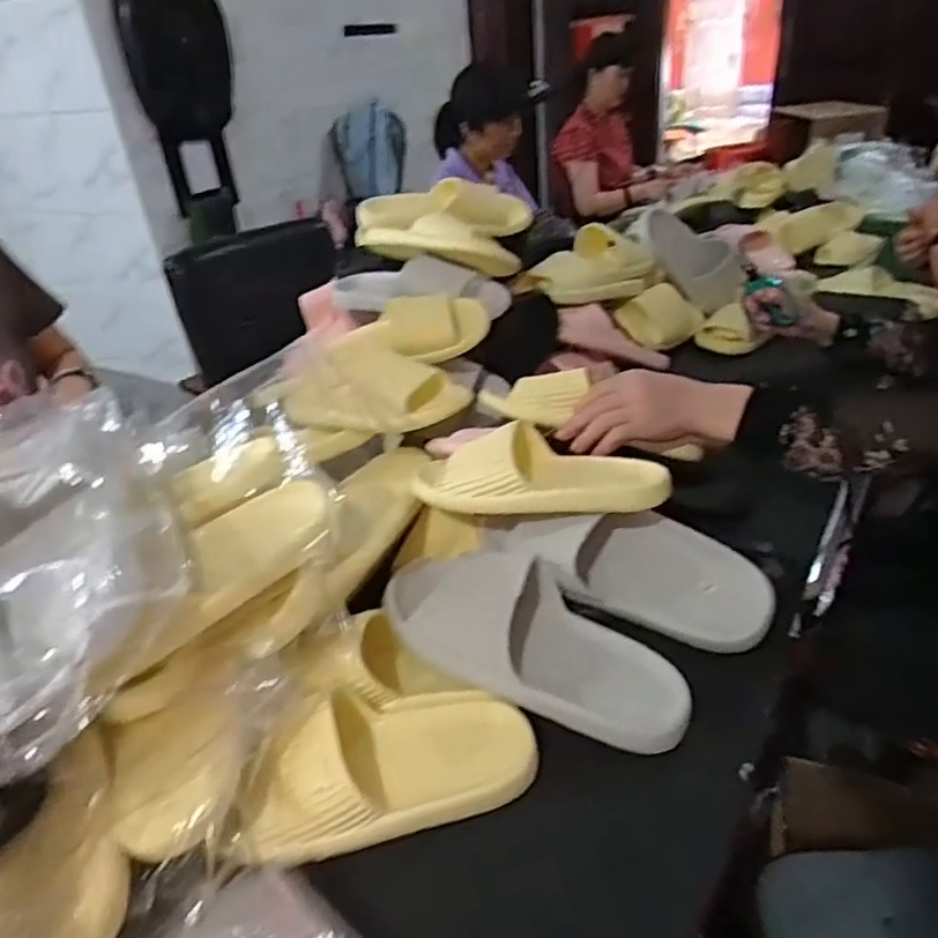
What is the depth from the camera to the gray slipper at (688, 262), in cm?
129.9
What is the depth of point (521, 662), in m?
0.55
